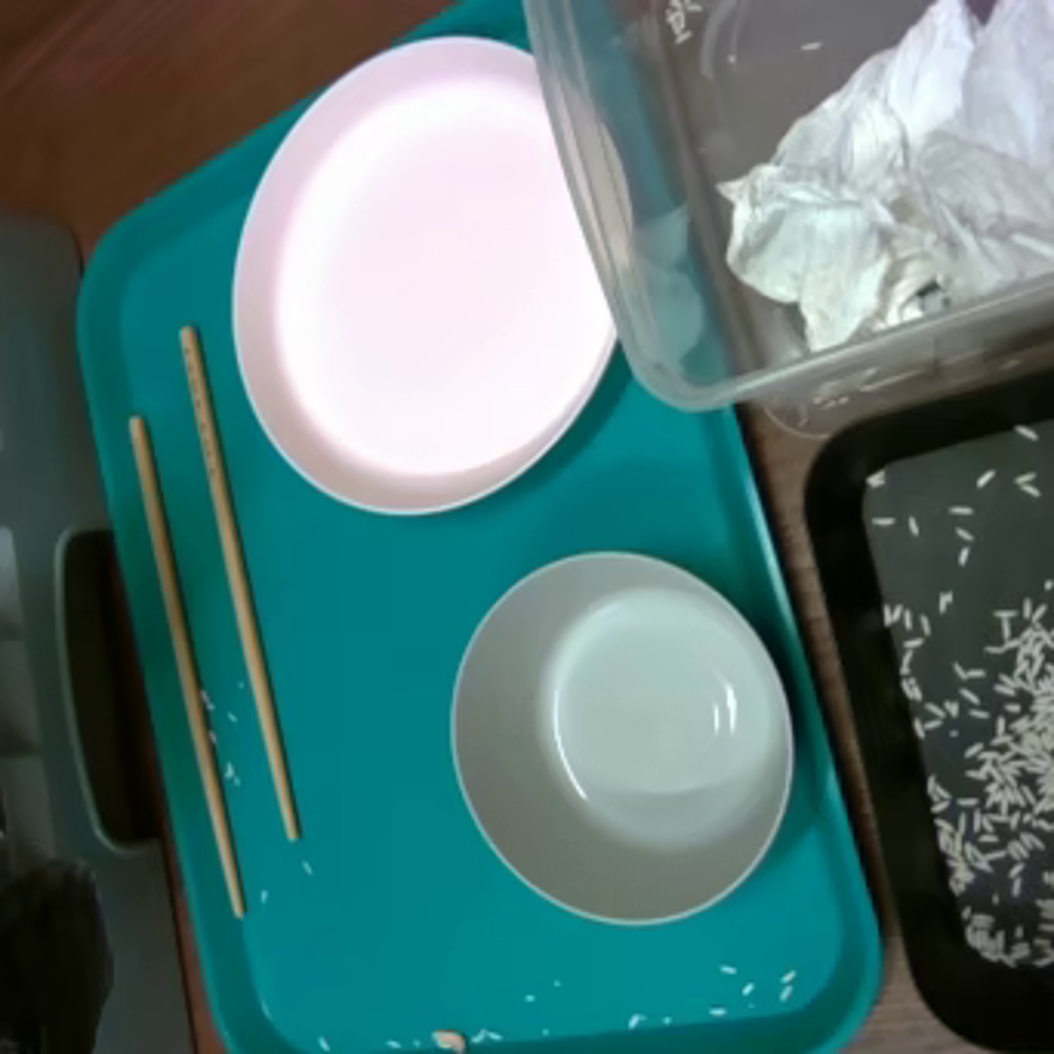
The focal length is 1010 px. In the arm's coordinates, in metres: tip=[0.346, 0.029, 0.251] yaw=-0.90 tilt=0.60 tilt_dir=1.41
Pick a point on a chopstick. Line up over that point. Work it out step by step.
Chopstick: pixel (140, 429)
Where the gripper would land: (911, 664)
Error right in the picture ≈ -0.355 m
Error up in the picture ≈ 0.094 m
Picture right, in the arm's axes = (cos(yaw), sin(yaw)) = (cos(-0.90), sin(-0.90)) = (0.622, -0.783)
Picture up, in the arm's axes = (-sin(yaw), cos(yaw)) = (0.783, 0.622)
Move = error right * picture right + error up * picture up = -0.355 * (0.622, -0.783) + 0.094 * (0.783, 0.622) = (-0.147, 0.336) m
Target = tip + move = (0.346, 0.029) + (-0.147, 0.336) = (0.199, 0.365) m
Distance to move = sqrt((-0.147)^2 + 0.336^2) = 0.367 m
Lined up to begin with (within 0.02 m)? 0.367 >= 0.02, so no
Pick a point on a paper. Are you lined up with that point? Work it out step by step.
Paper: pixel (919, 195)
Where the gripper would land: (911, 664)
Error right in the picture ≈ 0.007 m
Error up in the picture ≈ 0.136 m
Picture right, in the arm's axes = (cos(yaw), sin(yaw)) = (cos(-0.90), sin(-0.90)) = (0.622, -0.783)
Picture up, in the arm's axes = (-sin(yaw), cos(yaw)) = (0.783, 0.622)
Move = error right * picture right + error up * picture up = 0.007 * (0.622, -0.783) + 0.136 * (0.783, 0.622) = (0.111, 0.079) m
Target = tip + move = (0.346, 0.029) + (0.111, 0.079) = (0.457, 0.108) m
Distance to move = sqrt(0.111^2 + 0.079^2) = 0.136 m
Lined up (within 0.02 m)? 0.136 >= 0.02, so no
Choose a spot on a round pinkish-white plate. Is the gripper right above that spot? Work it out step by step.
Round pinkish-white plate: pixel (420, 309)
Where the gripper would land: (911, 664)
Error right in the picture ≈ -0.192 m
Error up in the picture ≈ 0.134 m
Picture right, in the arm's axes = (cos(yaw), sin(yaw)) = (cos(-0.90), sin(-0.90)) = (0.622, -0.783)
Picture up, in the arm's axes = (-sin(yaw), cos(yaw)) = (0.783, 0.622)
Move = error right * picture right + error up * picture up = -0.192 * (0.622, -0.783) + 0.134 * (0.783, 0.622) = (-0.015, 0.234) m
Target = tip + move = (0.346, 0.029) + (-0.015, 0.234) = (0.331, 0.263) m
Distance to move = sqrt((-0.015)^2 + 0.234^2) = 0.234 m
Lined up (within 0.02 m)? 0.234 >= 0.02, so no
